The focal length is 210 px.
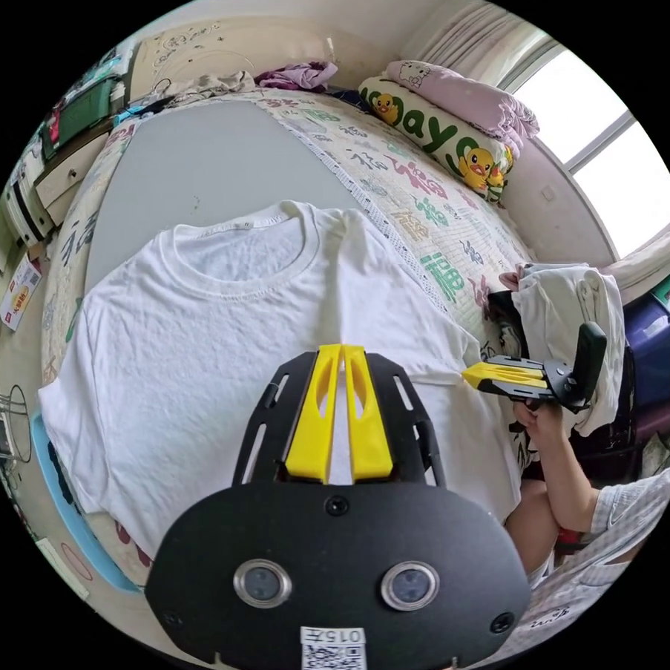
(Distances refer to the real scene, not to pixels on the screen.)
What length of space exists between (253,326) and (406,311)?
196 millimetres

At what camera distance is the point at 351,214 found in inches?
12.03

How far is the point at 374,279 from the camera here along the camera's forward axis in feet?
0.913

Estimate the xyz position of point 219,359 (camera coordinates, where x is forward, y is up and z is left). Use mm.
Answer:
(186, -23, 114)

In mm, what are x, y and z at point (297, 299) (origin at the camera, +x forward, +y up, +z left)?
(234, 40, 42)

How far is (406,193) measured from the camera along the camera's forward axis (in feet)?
1.483

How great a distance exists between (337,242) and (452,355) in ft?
0.766

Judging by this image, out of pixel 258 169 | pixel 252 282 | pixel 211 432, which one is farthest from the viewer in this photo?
pixel 258 169

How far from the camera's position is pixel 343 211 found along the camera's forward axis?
31.4cm

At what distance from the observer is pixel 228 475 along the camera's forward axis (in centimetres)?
15.2

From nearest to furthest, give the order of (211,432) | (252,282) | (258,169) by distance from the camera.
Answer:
(211,432) < (252,282) < (258,169)

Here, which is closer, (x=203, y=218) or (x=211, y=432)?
(x=211, y=432)

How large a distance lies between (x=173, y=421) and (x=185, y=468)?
0.045 m

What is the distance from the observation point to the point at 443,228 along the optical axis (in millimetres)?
444

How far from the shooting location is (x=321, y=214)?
0.290 m

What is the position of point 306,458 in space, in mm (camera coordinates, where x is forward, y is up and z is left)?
(62, -41, 10)

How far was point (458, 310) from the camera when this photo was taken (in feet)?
1.156

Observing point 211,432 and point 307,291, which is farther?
point 307,291

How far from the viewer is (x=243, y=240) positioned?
0.235m

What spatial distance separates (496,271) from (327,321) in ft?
1.837

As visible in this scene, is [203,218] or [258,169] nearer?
[203,218]

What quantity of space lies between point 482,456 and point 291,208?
1.569ft

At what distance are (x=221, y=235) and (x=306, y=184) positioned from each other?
0.660 ft
